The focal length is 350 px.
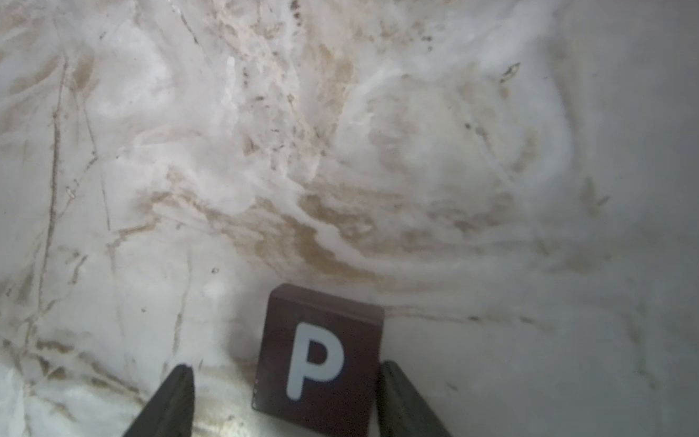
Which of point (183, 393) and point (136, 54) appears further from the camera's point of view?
point (136, 54)

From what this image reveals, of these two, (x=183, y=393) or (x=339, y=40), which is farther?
(x=339, y=40)

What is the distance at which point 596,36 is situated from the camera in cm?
10.1

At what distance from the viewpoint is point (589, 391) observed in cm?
10.1

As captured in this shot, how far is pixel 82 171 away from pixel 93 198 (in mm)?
11

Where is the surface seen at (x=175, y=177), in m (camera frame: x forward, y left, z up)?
(0.112, 0.060, 0.013)

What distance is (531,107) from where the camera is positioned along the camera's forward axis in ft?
0.34

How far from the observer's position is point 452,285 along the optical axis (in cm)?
10.4

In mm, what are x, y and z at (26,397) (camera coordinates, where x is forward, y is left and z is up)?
(117, 118, -62)

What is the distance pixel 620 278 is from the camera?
0.10 metres

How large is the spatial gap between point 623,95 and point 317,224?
8.4 centimetres

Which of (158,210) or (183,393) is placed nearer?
(183,393)

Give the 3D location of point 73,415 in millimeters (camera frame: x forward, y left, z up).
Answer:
(115, 96, -64)

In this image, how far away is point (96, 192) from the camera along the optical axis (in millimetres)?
115

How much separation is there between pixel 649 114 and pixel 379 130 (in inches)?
2.54

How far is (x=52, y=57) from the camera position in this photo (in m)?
0.12

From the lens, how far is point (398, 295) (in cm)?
10.5

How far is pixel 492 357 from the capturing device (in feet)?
0.34

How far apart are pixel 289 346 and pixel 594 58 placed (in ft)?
0.34

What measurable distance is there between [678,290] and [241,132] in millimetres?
118
